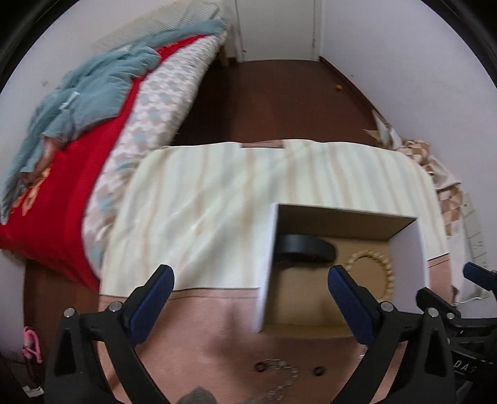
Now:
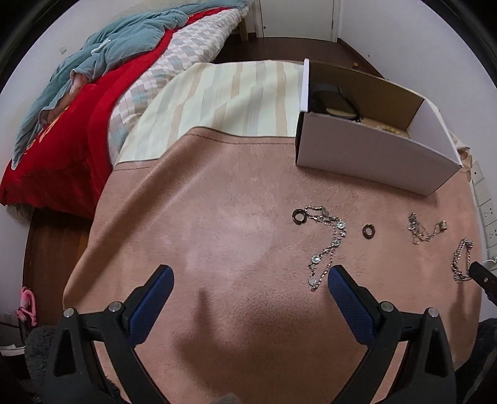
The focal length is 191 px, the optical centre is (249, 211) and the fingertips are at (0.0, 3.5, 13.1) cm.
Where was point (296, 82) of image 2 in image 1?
[265, 198]
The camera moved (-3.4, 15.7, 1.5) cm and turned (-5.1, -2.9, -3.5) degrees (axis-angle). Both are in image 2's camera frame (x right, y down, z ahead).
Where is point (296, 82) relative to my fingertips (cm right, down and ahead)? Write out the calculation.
Same point in image 1: (265, 198)
Lens distortion: too large to triangulate
Depth by eye ≈ 23.7 cm
Right of the camera ≈ 7.0 cm
Down from the camera ≈ -19.6 cm
From the fingertips = (right, down, depth) − fingertips = (7.0, -19.6, 23.7) − (0.0, 3.5, 13.1) = (7.0, -23.1, 10.6) cm
If I closed now, would that point be between the fingertips? no
